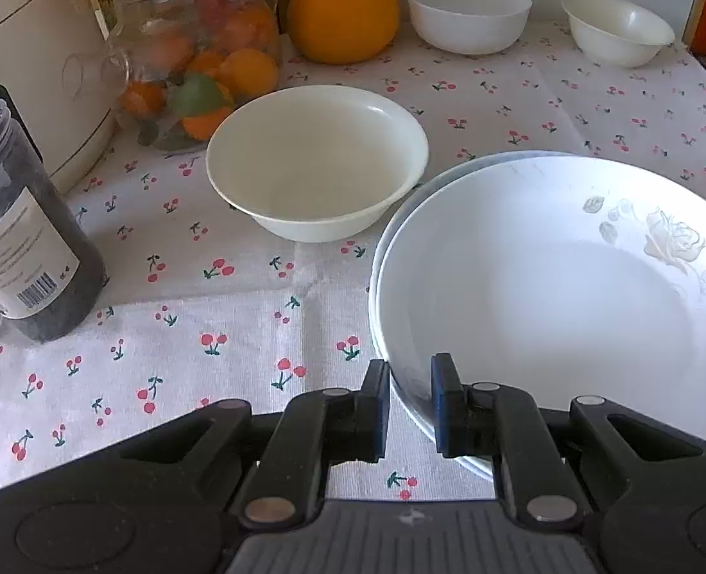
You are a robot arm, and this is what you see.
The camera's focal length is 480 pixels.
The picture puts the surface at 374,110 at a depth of 10.6 in.
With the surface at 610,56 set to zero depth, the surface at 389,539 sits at -11.5 in.
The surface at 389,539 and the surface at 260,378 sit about 6.6 in from each other.
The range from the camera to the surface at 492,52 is 14.3 in.
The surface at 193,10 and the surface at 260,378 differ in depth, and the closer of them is the surface at 260,378.
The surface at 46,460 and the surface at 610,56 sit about 20.1 in from each other.
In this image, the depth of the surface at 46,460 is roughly 7.8 in.
